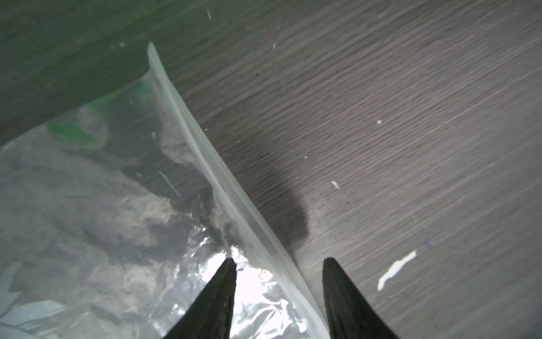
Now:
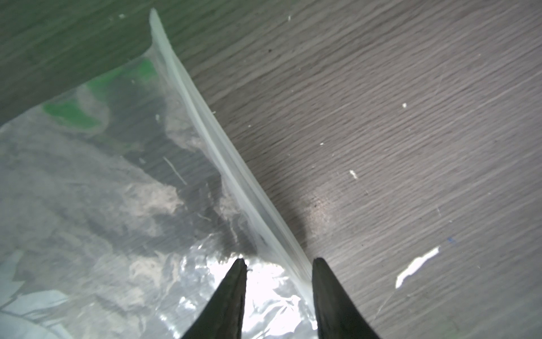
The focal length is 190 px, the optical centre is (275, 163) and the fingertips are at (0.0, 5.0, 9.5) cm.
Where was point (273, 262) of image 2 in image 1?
[262, 268]
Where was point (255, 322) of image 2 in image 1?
[245, 325]
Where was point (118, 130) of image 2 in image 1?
[116, 146]
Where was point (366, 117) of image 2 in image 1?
[345, 132]
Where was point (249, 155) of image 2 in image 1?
[238, 168]
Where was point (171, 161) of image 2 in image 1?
[166, 175]
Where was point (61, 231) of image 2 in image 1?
[58, 242]
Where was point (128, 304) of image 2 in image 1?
[122, 312]
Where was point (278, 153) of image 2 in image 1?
[266, 166]
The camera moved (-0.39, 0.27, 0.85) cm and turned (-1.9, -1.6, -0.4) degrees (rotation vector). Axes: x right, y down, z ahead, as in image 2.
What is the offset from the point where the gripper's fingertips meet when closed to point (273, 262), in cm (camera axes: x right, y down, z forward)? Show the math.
Match in image 1: (262, 268)
Lens distortion: small
Corrected for the turn = (262, 268) rotated by (1.9, 1.6, 0.4) degrees = (267, 260)
Disparity in x = 267 - 273 = -6 px, too small to triangulate
Depth ≈ 10.5 cm
Right of the camera ≈ -0.1 cm
Down from the camera ≈ 5.1 cm
Offset = (right, down, depth) - fingertips = (-0.1, 5.1, 10.5) - (0.0, 5.0, 9.5) = (-0.1, 0.1, 1.0) cm
Between the fingers? maybe
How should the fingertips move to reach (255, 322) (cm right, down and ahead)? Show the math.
Match in image 1: (245, 325)
Lens distortion: small
Corrected for the turn = (245, 325) rotated by (1.9, 1.6, 0.4) degrees = (250, 314)
Disparity in y = 314 - 322 = -8 px, too small to triangulate
Depth ≈ 11.0 cm
Right of the camera ≈ -1.2 cm
Down from the camera ≈ 8.7 cm
Offset = (right, down, depth) - fingertips = (-1.2, 8.7, 11.0) - (0.0, 5.0, 9.5) = (-1.2, 3.7, 1.5) cm
Between the fingers? no
